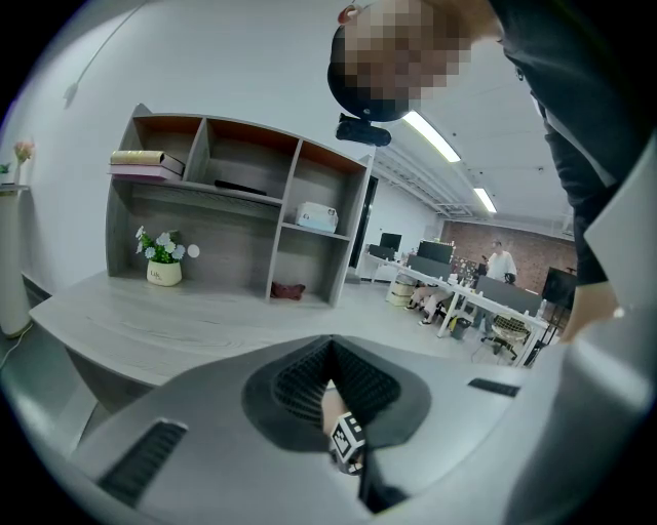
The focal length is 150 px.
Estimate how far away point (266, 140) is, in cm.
41.1
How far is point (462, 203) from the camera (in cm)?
323.9
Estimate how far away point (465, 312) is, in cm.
296.2
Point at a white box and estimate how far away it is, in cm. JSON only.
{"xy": [313, 215], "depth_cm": 50.0}
